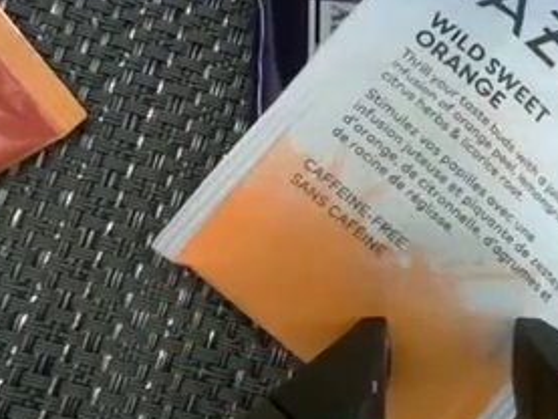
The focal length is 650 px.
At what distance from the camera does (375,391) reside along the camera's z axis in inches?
3.27

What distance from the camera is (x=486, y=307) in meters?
0.10

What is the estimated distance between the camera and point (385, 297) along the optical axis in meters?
0.11

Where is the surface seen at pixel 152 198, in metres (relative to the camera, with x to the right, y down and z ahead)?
(-0.020, -0.002, 0.112)

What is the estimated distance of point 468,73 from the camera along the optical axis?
0.11 metres

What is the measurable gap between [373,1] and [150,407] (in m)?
0.08

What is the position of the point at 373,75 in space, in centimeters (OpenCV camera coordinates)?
(1.7, -2.3, 11.4)

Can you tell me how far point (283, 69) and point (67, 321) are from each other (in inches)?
2.16

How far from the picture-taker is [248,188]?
11.1 cm

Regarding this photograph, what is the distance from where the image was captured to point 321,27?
0.12 metres

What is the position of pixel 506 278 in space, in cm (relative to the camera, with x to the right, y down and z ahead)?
(3.9, 1.2, 10.7)

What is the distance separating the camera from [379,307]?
10.6 cm

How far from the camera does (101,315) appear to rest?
0.11 meters

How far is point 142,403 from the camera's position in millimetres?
104

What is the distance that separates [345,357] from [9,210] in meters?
0.06

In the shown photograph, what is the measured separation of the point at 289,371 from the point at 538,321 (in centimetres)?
4.1

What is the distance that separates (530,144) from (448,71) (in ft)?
0.06
